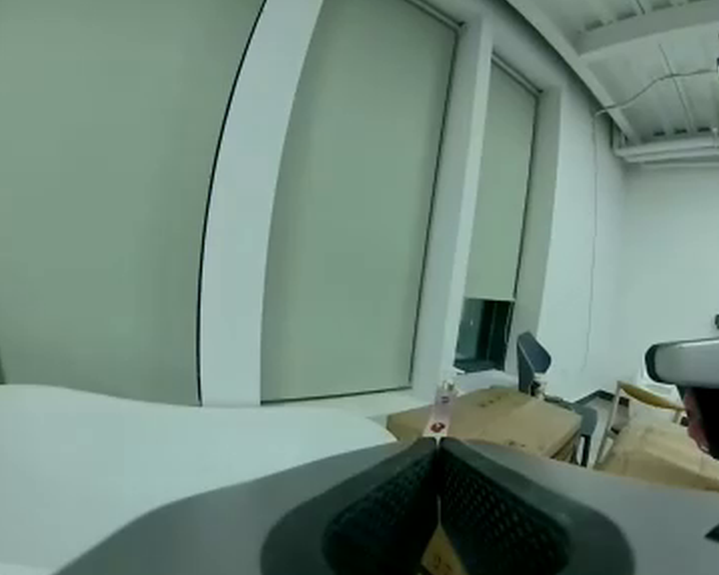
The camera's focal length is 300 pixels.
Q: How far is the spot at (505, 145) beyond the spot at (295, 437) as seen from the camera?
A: About 70.0 centimetres.
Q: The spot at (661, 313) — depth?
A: About 192.0 centimetres.
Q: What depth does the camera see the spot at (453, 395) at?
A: About 90.8 centimetres.
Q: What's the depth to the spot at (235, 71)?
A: About 103.5 centimetres.
